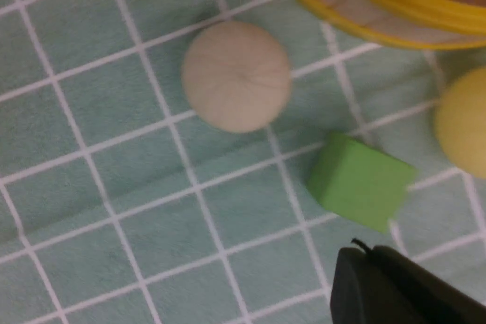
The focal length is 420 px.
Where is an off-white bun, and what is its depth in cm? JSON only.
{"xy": [236, 80], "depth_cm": 20.4}
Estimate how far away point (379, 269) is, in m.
0.103
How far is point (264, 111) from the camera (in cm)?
20.5
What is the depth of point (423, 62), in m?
0.228
